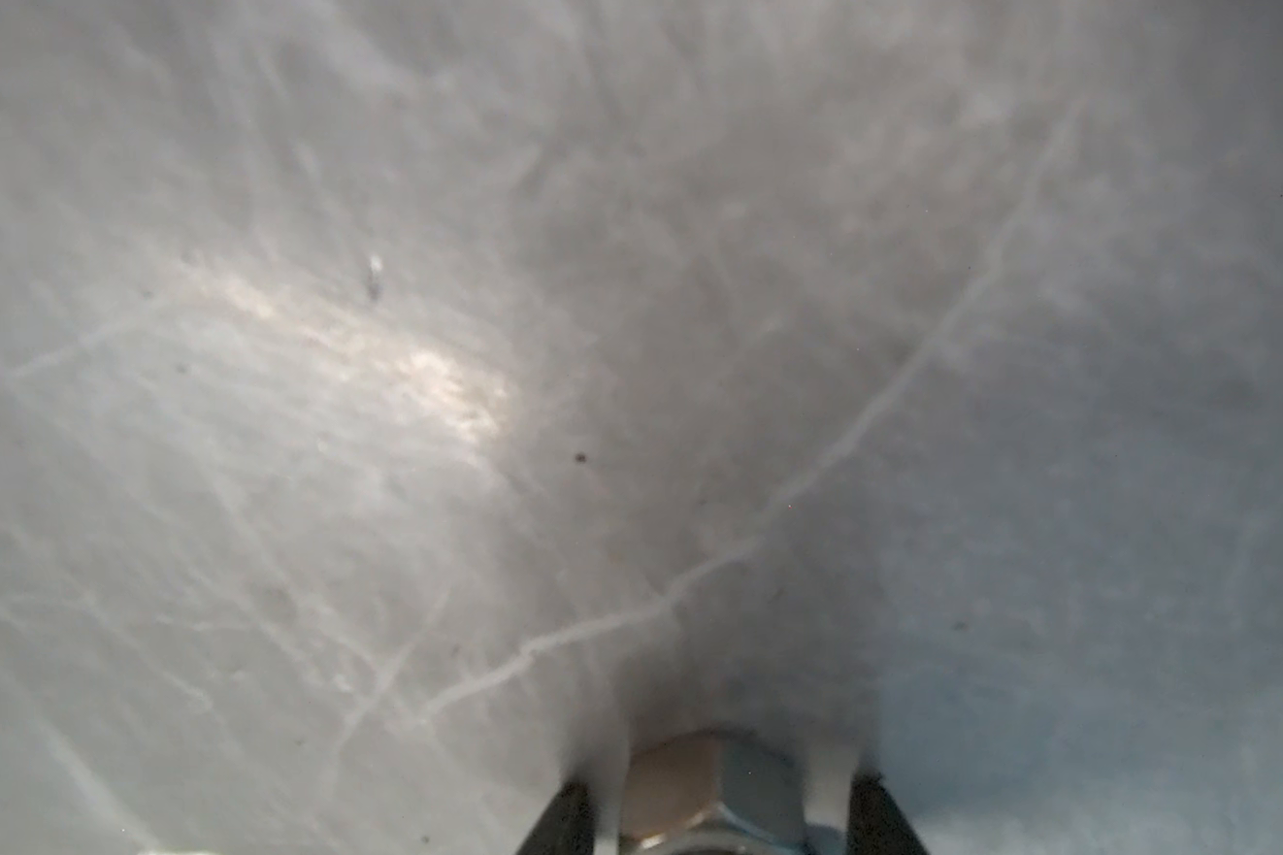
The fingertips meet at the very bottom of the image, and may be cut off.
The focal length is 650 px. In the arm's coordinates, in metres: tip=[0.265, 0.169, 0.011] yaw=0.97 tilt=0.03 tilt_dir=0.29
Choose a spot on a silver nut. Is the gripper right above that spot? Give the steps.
Silver nut: pixel (712, 813)
Going straight down, the gripper lands at: (727, 823)
Error right in the image: about -0.002 m
Error up in the image: about 0.016 m
Image right, in the arm's axes = (cos(yaw), sin(yaw)) = (cos(0.97), sin(0.97)) = (0.565, 0.825)
Image up, in the arm's axes = (-sin(yaw), cos(yaw)) = (-0.825, 0.565)
Move = error right * image right + error up * image up = -0.002 * (0.565, 0.825) + 0.016 * (-0.825, 0.565) = (-0.014, 0.007) m
New position = tip + move = (0.265, 0.169) + (-0.014, 0.007) = (0.251, 0.176) m
Distance to move = sqrt((-0.014)^2 + 0.007^2) = 0.016 m
Lined up (within 0.02 m)? 0.016 < 0.02, so yes
